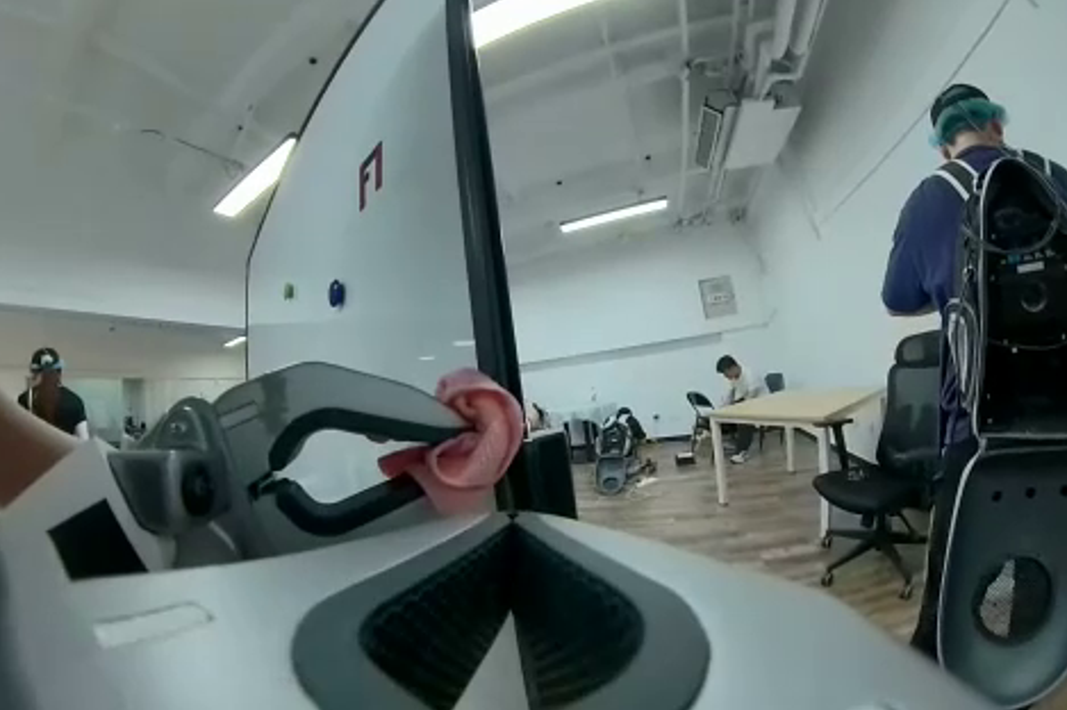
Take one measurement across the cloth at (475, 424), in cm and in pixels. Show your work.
Physical size ≈ 5.7 cm
Opposite edges: (425, 493), (504, 387)
Apparent size = √((504 - 425)² + (493 - 387)²) = 132 px
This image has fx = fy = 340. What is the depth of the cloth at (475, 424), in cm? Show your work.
Distance from the camera = focal length × physical size / apparent size = 340 × 5.7 / 132 = 14.7 cm
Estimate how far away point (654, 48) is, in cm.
206.8
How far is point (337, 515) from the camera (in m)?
0.12
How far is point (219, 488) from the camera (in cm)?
9.4
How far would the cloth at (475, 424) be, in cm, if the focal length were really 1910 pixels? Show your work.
Distance from the camera = focal length × physical size / apparent size = 1910 × 5.7 / 132 = 82.5 cm
